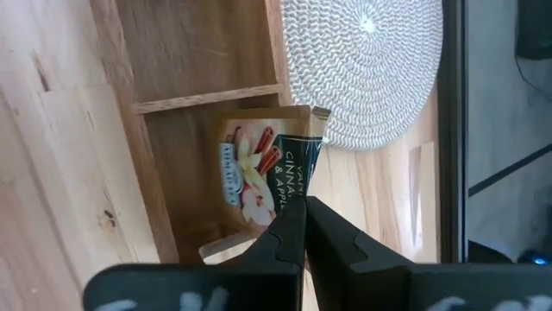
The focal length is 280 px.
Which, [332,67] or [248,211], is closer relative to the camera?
[248,211]

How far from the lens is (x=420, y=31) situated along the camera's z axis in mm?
246

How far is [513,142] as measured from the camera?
7.381 ft

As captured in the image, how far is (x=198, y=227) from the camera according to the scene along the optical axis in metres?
0.171

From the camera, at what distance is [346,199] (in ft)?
0.789

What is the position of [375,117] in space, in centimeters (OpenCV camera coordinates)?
(8.2, -3.3, 23.2)

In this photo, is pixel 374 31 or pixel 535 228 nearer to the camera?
pixel 374 31

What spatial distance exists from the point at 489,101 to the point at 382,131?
7.435 feet

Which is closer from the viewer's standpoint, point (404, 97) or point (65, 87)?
point (65, 87)

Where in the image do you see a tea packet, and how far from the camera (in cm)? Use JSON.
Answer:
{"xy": [258, 164], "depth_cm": 12.8}

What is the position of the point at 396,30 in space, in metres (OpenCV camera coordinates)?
(0.099, -0.105, 0.232)

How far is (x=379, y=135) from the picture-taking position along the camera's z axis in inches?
9.27

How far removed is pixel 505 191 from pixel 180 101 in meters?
2.945

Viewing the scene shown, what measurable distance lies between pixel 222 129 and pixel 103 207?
0.079m

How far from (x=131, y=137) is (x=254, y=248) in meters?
0.078

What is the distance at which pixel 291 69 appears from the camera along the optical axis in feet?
0.617

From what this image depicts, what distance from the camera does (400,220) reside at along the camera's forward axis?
0.924ft

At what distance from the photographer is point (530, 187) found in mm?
2530
